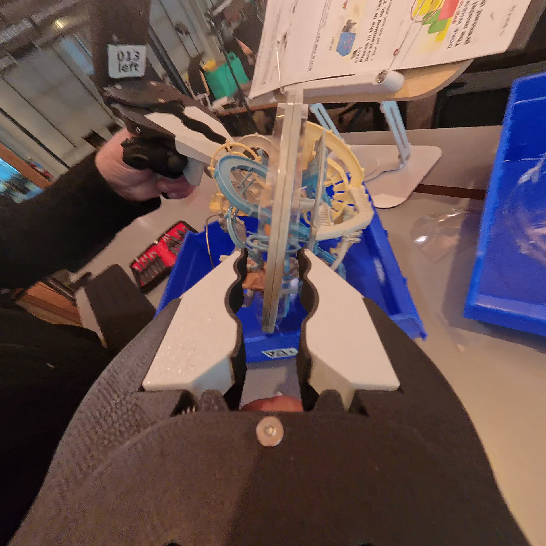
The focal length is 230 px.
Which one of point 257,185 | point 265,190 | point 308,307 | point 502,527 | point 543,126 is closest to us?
point 502,527

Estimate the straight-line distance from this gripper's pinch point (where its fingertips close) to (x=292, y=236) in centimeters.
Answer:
2.2

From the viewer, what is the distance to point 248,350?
0.26 meters

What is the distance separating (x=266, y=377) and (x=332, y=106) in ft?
6.87

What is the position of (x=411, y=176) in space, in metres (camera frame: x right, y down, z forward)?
(0.236, -0.164, 0.390)

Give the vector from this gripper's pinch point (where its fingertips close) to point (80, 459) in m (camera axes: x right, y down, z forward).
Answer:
(-0.041, 0.054, -0.104)

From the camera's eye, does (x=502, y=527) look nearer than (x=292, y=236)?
Yes

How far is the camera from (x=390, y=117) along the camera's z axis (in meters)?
0.32

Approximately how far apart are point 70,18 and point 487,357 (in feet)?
25.59

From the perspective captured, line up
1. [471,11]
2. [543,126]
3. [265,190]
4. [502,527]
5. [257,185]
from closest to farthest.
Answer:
[502,527] → [265,190] → [257,185] → [471,11] → [543,126]

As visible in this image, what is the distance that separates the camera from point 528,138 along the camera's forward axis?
0.30 metres

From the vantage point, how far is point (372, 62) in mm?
272

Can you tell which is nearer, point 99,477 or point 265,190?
point 99,477

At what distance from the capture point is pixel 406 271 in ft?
0.99

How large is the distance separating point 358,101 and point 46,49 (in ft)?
25.13

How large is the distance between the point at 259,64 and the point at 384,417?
607 millimetres

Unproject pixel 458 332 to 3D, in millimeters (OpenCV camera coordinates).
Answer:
(194, 62, 240)

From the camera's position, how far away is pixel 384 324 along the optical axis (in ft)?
0.27

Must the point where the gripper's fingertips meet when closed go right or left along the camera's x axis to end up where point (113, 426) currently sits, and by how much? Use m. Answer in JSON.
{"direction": "left", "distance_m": 0.038}

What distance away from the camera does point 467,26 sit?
0.684 ft

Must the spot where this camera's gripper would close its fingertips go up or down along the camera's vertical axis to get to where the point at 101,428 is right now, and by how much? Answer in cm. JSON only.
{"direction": "down", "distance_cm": 5.1}

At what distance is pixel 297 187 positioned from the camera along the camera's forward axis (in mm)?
130

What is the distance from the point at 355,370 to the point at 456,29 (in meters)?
0.33

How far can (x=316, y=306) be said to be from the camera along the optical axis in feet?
0.29

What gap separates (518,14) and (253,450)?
0.34 m

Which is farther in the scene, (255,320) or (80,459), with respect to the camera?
(255,320)

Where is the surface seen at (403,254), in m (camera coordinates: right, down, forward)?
(0.180, -0.026, 0.318)
